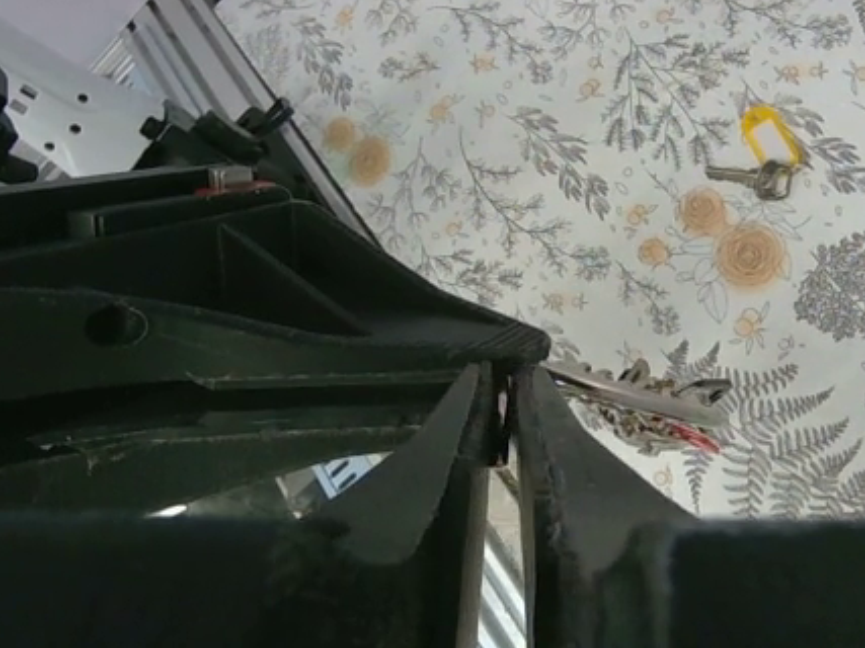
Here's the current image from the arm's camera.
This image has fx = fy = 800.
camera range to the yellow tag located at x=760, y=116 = 0.483 meters.
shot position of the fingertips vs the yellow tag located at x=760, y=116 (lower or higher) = Lower.
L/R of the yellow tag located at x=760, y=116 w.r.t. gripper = Right.
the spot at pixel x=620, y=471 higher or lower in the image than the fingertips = Lower.
